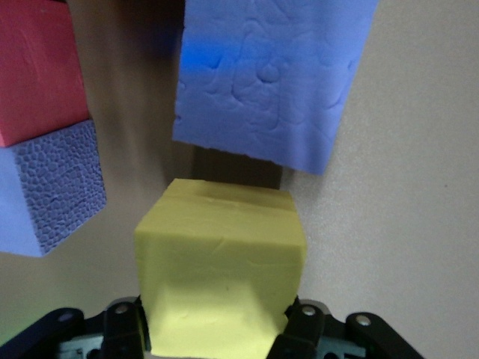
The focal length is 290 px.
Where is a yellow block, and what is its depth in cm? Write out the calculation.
Pixel: (220, 247)
Edge pixels: (138, 266), (300, 274)
Size in the image = √((300 - 138)² + (274 - 266)²) = 162 px
Physical size ≈ 6.1 cm
Depth = focal length × physical size / size in the image = 290 × 6.1 / 162 = 10.9 cm
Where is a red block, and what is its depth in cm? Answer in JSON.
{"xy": [42, 93], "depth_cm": 13.7}
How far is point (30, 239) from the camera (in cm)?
14.1
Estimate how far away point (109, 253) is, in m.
0.215
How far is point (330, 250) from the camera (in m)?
0.189
